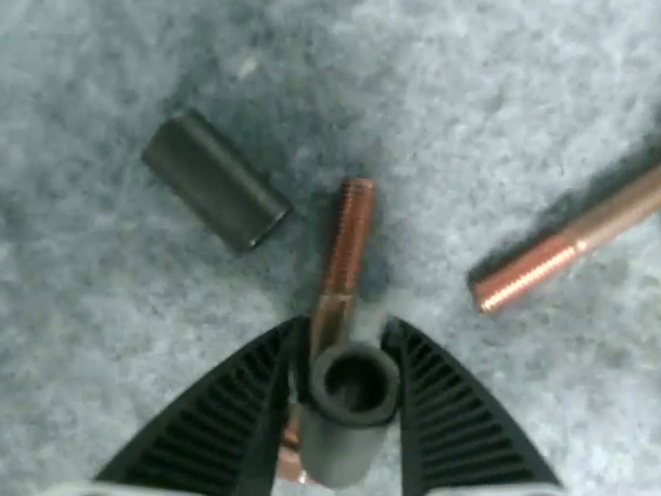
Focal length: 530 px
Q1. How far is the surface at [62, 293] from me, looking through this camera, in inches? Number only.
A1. 5.4

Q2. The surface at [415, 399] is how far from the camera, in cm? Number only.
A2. 9.6

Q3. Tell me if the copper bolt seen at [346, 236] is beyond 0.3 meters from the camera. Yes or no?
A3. no

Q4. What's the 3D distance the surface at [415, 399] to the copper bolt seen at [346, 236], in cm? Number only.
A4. 4.8

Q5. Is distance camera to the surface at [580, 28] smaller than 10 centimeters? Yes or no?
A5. no

